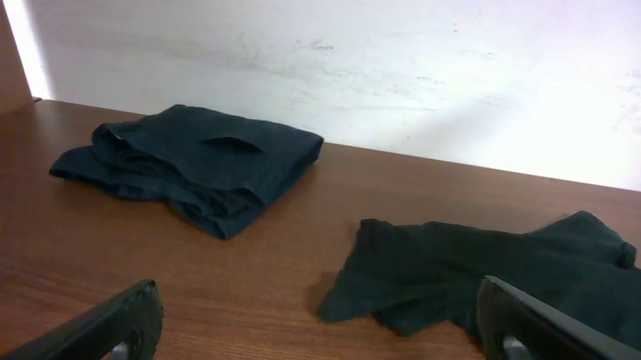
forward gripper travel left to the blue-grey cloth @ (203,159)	32.6 cm
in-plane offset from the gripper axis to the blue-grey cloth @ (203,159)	left: 15.6 cm; down: 9.1 cm
